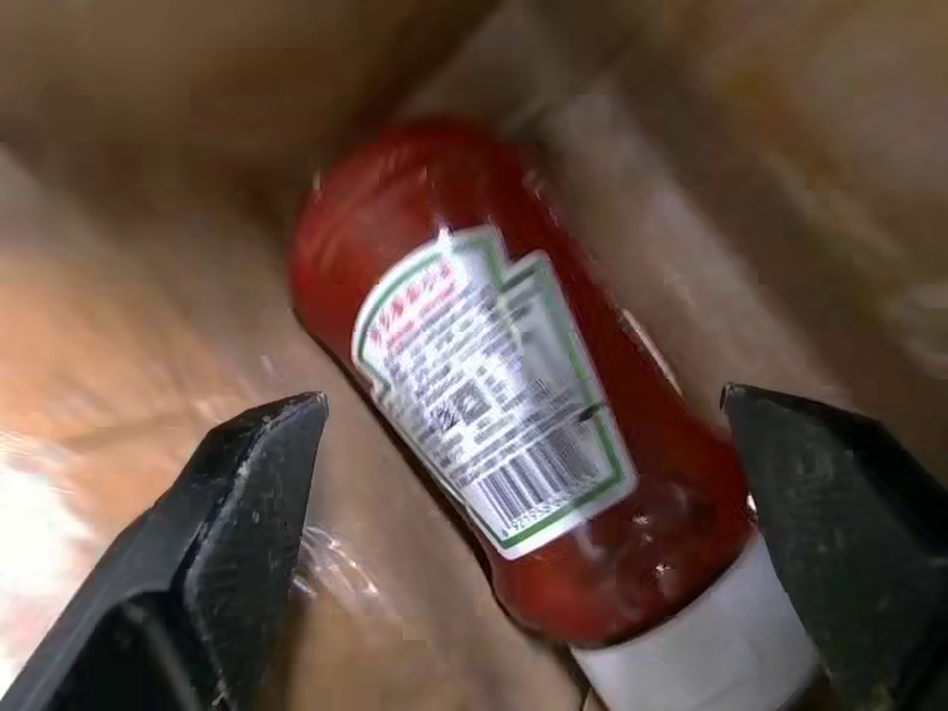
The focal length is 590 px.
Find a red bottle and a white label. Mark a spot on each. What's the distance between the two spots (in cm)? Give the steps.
Red bottle: at (439, 277), depth ≈ 11.4 cm
White label: at (468, 347), depth ≈ 11.3 cm
Difference in the image plane ≈ 1.5 cm
Depth difference = 11.4 - 11.3 = 0.1 cm
Distance = sqrt(difference in the image plane^2 + depth difference^2) = sqrt(1.5^2 + 0.1^2) = 1.5 cm
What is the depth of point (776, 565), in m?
0.086
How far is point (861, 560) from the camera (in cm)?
6.9
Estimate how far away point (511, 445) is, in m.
0.113
